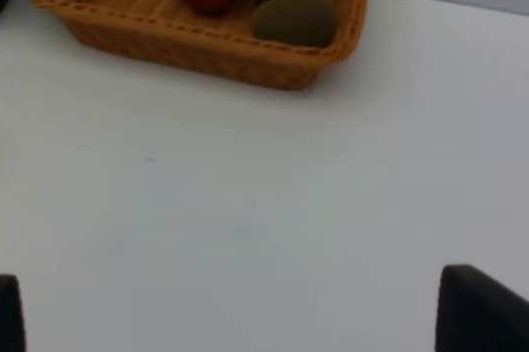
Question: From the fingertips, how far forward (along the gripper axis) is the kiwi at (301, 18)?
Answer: 16.8 inches

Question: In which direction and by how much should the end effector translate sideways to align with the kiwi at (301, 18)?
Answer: right: 3.0 inches

